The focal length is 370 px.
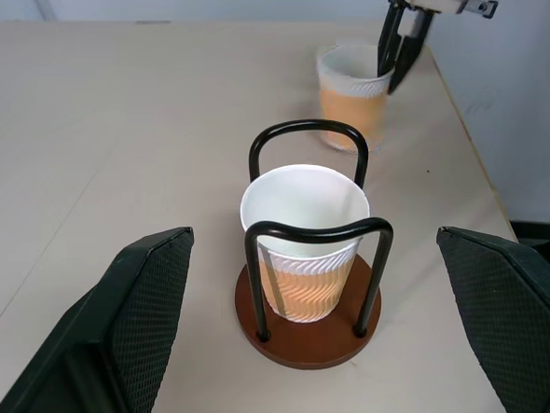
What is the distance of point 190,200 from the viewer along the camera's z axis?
13.44 inches

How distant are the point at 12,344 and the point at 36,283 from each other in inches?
1.91

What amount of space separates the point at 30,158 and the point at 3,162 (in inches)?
1.11

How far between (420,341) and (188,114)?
34.8 cm

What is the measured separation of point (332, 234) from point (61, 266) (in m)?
0.25

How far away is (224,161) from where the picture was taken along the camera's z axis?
14.95 inches

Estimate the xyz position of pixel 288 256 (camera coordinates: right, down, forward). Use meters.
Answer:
(0.007, 0.025, 0.183)

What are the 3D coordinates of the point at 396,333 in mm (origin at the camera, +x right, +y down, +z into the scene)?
(82, 86, 246)

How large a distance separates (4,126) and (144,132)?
0.605 feet

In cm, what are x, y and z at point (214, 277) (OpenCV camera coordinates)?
(-4.6, 5.4, 28.1)

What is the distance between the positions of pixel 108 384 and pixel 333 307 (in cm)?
19.6

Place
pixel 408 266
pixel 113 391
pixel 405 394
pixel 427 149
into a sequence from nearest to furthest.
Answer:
pixel 113 391 < pixel 405 394 < pixel 408 266 < pixel 427 149

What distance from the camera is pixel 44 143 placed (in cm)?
41.6

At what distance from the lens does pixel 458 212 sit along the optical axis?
0.32 metres

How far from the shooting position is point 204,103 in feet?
1.50

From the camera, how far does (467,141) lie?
0.39 m

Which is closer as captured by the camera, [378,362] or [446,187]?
[378,362]

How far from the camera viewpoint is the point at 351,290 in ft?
0.86

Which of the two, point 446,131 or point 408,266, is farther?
point 446,131

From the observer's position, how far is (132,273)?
7.0 cm

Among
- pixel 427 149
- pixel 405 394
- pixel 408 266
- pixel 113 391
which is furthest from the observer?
pixel 427 149

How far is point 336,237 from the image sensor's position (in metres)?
0.15

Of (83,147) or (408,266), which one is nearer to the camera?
(408,266)
